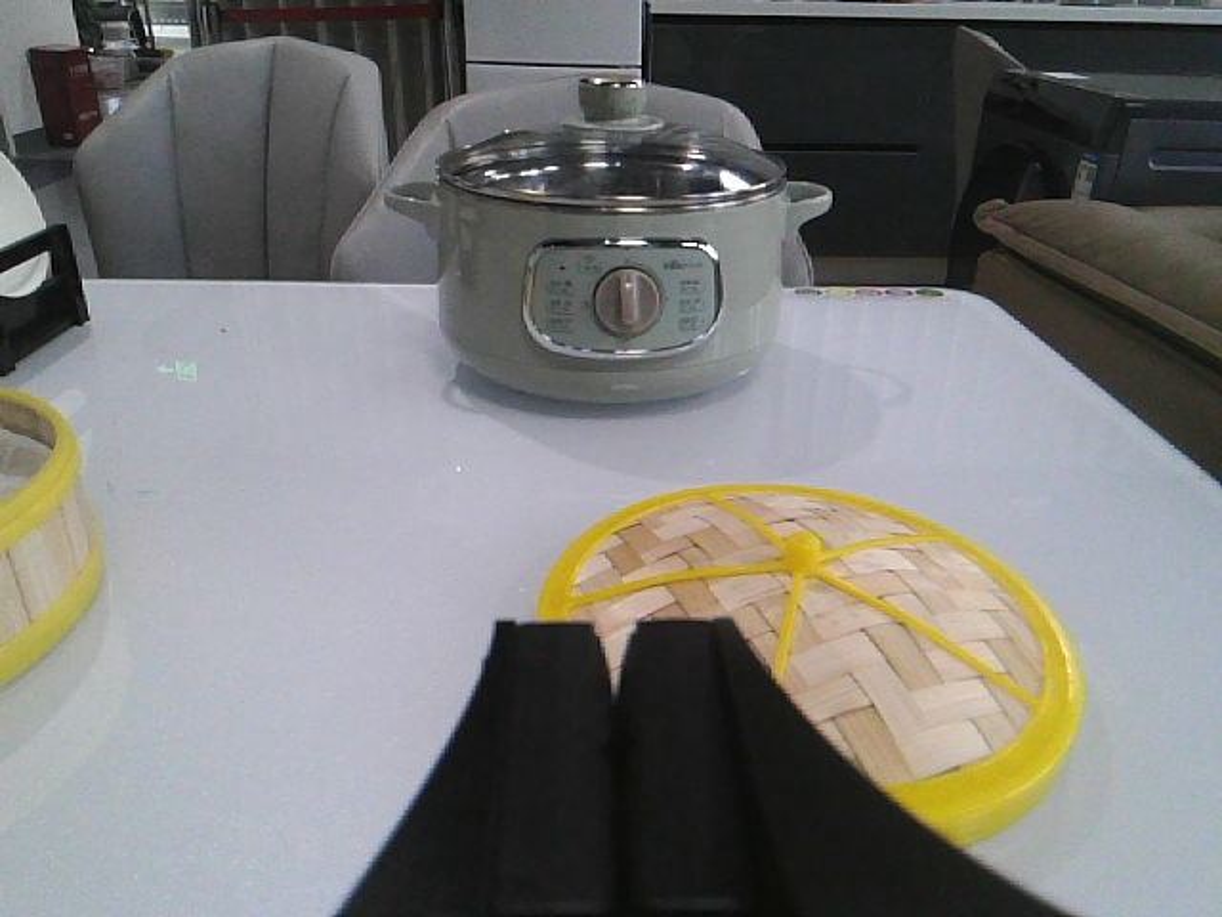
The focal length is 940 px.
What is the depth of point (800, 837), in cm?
7.4
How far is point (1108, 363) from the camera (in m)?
1.310
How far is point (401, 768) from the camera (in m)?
0.339
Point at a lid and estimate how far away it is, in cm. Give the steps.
Position in the image: (841, 631)
Edges: (605, 519), (1073, 743)
Size in the image = sqrt((1073 - 605)**2 + (743 - 519)**2) = 519 px
Real size ~ 21.7 cm
Depth = focal length * real size / size in the image = 940 * 21.7 / 519 = 39.3 cm
